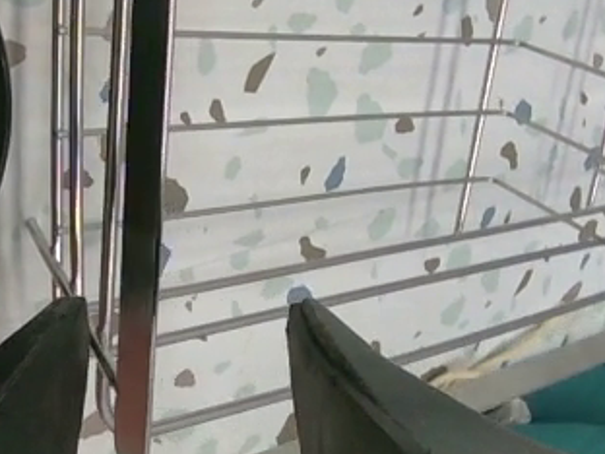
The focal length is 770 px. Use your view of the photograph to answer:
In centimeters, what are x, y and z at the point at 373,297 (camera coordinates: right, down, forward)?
(3.3, 3.4, 37.8)

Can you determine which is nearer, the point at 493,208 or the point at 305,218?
the point at 305,218

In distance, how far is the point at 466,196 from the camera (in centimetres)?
39.9

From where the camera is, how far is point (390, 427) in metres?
0.086

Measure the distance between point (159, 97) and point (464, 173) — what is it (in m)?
0.278

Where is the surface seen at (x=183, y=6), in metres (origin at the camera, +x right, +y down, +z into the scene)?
(-0.041, -0.076, 0.259)

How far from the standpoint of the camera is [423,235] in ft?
1.272

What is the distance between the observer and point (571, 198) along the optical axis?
1.529ft

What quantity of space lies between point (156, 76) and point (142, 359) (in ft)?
0.183

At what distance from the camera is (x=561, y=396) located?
480 millimetres

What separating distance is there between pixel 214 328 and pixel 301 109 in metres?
0.096

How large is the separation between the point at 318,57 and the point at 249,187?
59 mm

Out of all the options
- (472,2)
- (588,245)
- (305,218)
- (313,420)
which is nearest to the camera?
(313,420)

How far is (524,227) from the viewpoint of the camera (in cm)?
44.2

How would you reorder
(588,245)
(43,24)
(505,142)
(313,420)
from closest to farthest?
(313,420) → (43,24) → (505,142) → (588,245)

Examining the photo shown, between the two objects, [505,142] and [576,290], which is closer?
[505,142]

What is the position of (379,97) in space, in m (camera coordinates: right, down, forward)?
(0.032, -0.056, 0.336)

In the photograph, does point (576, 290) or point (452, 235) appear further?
point (576, 290)

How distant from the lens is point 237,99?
287 mm

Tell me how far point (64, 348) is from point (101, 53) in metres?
0.149

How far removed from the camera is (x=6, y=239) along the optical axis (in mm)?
243

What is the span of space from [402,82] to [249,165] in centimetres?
8.6

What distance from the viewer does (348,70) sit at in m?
0.319
